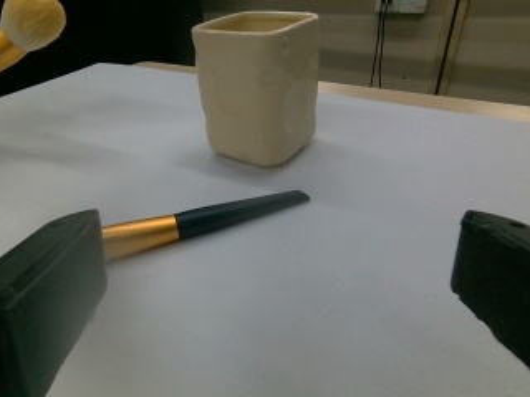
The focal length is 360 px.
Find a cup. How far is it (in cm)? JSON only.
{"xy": [255, 45], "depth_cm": 24.3}
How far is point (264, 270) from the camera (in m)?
0.213
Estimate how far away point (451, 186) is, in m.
0.265
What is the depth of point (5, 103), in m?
0.514
